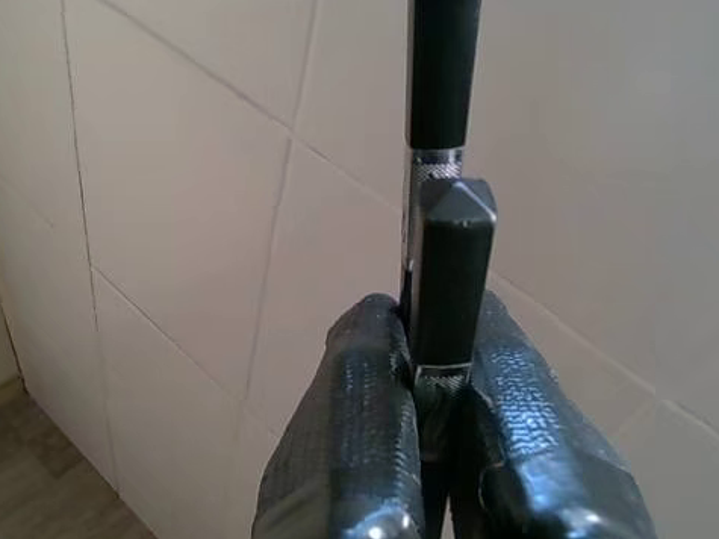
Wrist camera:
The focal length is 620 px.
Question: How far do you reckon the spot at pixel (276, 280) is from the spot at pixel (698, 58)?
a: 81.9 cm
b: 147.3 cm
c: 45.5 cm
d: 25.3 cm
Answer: d

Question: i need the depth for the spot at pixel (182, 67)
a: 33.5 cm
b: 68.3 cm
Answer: a

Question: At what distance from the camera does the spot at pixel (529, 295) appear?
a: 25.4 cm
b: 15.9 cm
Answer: a

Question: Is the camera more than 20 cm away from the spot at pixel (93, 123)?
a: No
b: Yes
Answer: b

